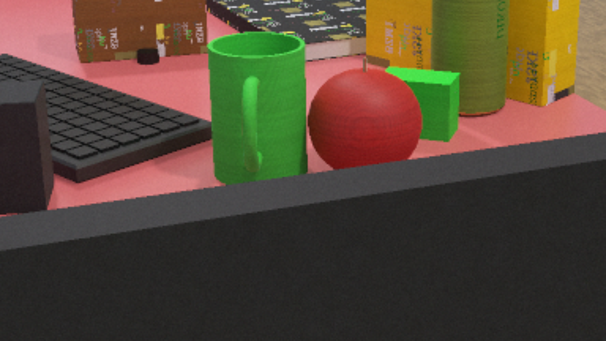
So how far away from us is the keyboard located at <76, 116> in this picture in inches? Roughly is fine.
About 36 in

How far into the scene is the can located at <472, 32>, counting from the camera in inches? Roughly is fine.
About 36 in

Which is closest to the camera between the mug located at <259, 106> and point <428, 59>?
The mug located at <259, 106>

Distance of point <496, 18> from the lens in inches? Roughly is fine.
About 36 in

